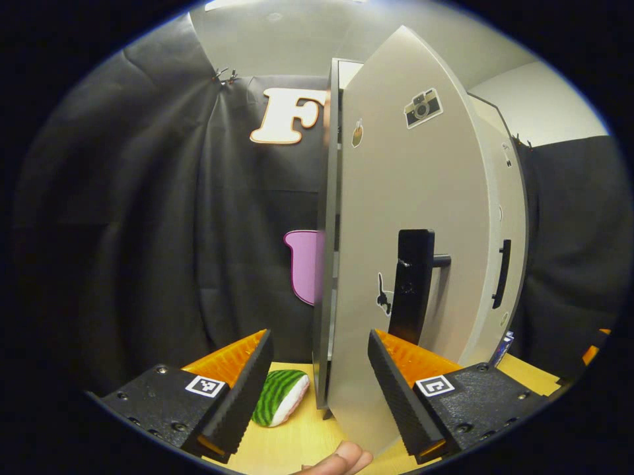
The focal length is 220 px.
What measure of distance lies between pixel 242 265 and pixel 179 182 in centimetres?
35.9

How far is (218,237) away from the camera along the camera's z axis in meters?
0.625

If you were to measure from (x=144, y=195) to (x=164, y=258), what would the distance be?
0.628 feet

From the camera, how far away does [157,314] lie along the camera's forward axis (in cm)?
38.1

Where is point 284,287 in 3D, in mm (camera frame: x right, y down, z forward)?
(-107, 190, 678)

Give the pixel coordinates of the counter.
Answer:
(295, 441)

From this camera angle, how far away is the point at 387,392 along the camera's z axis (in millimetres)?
74

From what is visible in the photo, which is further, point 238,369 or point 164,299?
point 164,299

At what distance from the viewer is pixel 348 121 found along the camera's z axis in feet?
1.019

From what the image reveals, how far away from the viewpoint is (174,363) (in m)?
0.376

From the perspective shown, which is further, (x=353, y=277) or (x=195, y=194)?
(x=195, y=194)

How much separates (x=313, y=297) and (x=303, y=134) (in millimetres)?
623

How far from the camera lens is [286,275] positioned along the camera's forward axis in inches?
26.53

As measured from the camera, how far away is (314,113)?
617 mm

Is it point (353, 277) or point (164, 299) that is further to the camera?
point (164, 299)

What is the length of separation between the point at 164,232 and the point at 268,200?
0.336 metres

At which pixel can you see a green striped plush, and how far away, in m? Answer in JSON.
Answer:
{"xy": [280, 396], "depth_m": 0.387}

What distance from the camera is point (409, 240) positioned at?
13.0cm

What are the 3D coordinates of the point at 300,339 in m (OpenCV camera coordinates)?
(-0.062, 0.432, 0.703)
